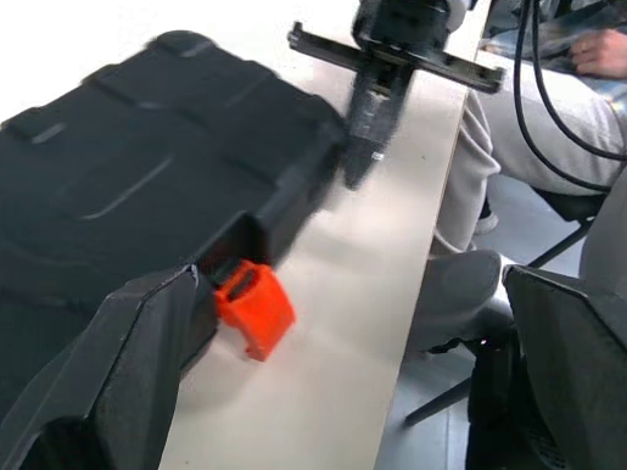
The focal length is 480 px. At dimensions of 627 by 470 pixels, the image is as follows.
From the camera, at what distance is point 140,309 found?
0.07m

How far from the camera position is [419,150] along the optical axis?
0.33m

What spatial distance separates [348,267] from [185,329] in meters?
0.17

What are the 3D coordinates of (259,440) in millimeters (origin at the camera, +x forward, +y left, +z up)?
(201, 23, -88)

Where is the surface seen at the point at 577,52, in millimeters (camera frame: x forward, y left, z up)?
(956, -521, 359)

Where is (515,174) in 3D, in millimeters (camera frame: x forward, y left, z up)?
(838, -350, 105)

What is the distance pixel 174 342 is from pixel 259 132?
0.17m

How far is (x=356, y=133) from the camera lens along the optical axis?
10.43 inches

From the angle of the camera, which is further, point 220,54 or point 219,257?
point 220,54

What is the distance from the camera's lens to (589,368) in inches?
2.88

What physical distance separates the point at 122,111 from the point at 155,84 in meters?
0.03

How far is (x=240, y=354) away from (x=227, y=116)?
0.12m

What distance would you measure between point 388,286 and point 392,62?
121mm

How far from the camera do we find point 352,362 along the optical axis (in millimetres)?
231

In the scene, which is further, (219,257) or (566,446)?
(219,257)

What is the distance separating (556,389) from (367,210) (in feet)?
0.70

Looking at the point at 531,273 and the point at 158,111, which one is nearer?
the point at 531,273

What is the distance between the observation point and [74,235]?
0.19 m

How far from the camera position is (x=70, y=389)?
0.196 feet

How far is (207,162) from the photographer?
0.23m

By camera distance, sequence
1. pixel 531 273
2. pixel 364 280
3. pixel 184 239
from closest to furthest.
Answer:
pixel 531 273 < pixel 184 239 < pixel 364 280

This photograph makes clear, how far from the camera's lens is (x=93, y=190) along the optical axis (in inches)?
8.05

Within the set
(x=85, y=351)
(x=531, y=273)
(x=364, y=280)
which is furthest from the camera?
(x=364, y=280)
